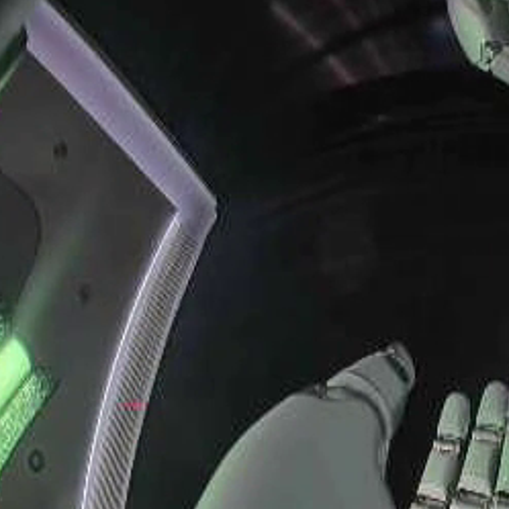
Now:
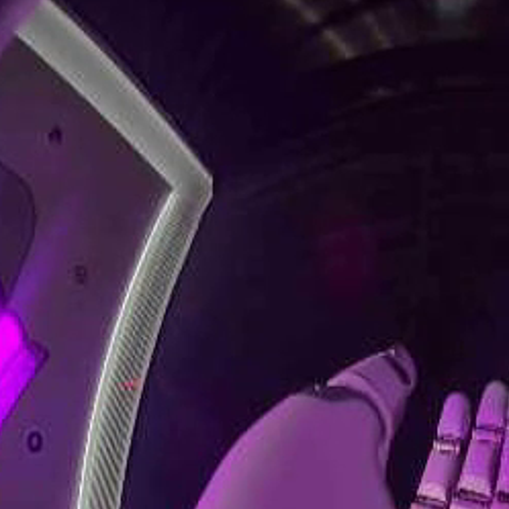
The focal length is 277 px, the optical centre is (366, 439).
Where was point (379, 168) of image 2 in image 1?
[382, 191]
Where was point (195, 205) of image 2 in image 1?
[198, 227]
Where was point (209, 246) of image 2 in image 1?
[213, 267]
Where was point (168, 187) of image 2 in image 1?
[172, 208]
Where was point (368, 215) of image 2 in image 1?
[373, 239]
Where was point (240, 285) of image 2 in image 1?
[244, 307]
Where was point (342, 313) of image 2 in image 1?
[349, 337]
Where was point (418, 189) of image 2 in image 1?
[421, 212]
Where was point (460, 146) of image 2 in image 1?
[462, 168]
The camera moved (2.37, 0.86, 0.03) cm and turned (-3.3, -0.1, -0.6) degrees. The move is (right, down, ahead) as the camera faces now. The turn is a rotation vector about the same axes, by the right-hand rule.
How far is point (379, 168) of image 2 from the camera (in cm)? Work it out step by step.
Match in image 1: (382, 191)
Lens distortion: too large to triangulate
Depth ≈ 81.9 cm
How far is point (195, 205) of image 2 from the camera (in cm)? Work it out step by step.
Match in image 1: (198, 227)
Lens distortion: too large to triangulate
Depth ≈ 117.6 cm
